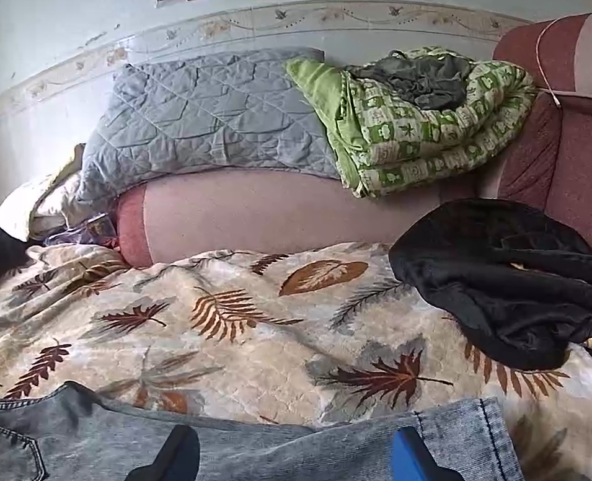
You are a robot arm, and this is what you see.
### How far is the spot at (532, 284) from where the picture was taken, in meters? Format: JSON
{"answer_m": 0.45}

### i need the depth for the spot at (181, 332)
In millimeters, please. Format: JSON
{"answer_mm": 507}

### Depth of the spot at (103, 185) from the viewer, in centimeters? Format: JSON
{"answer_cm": 80}

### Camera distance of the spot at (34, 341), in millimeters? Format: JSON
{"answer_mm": 508}

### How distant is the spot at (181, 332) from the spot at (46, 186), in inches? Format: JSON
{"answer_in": 26}

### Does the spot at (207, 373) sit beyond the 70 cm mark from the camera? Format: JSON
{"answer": false}

